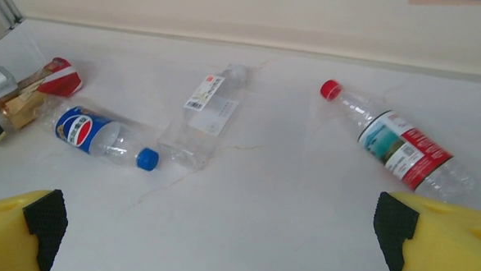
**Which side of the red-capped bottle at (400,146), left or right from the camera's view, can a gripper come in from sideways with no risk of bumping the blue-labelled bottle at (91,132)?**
right

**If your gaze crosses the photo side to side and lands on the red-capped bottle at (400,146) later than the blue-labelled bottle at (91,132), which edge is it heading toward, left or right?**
right

